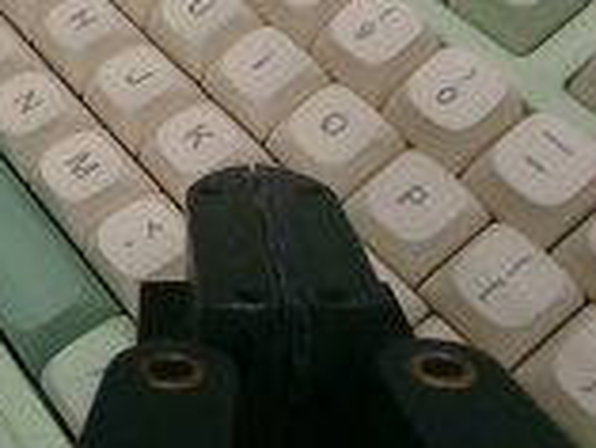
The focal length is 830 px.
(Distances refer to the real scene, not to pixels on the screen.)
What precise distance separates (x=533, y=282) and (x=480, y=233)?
1.1 cm

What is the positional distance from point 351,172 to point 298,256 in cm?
5.7

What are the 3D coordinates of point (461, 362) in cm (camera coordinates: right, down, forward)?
(1.4, 1.2, 7.4)

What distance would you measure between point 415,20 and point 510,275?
4.9 centimetres

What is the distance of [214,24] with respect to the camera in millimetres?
156

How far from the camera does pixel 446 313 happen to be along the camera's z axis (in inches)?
5.21

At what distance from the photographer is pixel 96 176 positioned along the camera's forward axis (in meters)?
0.141

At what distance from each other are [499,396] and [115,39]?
11.2 centimetres

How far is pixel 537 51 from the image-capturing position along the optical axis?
156 mm

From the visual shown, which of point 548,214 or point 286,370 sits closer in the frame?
point 286,370

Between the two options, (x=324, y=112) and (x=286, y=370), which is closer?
(x=286, y=370)

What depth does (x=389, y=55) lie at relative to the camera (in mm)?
148

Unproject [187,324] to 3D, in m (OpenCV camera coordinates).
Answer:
(-0.011, 0.010, 0.083)

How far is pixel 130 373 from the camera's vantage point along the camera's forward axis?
0.069 meters

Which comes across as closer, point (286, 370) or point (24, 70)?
point (286, 370)

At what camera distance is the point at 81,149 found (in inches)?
5.67

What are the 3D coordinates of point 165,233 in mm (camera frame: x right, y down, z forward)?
(-22, 2, 136)

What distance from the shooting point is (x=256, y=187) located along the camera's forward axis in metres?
0.104

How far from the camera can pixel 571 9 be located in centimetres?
15.7

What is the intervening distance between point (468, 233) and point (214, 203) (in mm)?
53
